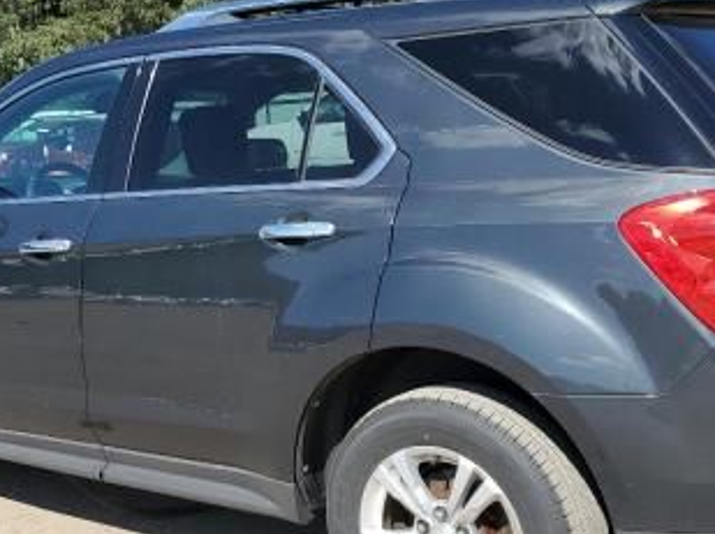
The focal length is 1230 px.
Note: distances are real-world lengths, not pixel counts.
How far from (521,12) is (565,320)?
873mm

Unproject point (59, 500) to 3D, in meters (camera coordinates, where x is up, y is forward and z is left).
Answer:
(-0.97, 5.05, 1.24)

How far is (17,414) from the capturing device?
4.38 metres

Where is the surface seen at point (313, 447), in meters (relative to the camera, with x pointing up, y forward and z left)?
(-0.54, 3.63, 0.13)

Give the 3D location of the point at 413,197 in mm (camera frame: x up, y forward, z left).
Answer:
(184, 3318, -148)

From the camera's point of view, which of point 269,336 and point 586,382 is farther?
point 269,336

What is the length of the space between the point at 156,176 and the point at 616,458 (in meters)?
1.79

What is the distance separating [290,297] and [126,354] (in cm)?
74

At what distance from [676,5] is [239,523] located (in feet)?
8.20

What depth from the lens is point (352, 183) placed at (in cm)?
346

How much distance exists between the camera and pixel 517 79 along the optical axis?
10.8 ft

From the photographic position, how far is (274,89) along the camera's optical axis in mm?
3768

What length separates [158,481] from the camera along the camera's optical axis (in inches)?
156

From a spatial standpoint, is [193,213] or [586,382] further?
[193,213]

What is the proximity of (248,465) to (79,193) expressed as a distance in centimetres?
116

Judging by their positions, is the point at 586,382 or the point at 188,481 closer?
the point at 586,382

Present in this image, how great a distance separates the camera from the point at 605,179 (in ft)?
9.92

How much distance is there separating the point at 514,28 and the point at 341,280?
82 cm

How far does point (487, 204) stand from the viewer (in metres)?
3.18

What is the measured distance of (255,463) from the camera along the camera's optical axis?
367 cm

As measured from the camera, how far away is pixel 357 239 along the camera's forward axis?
3381mm
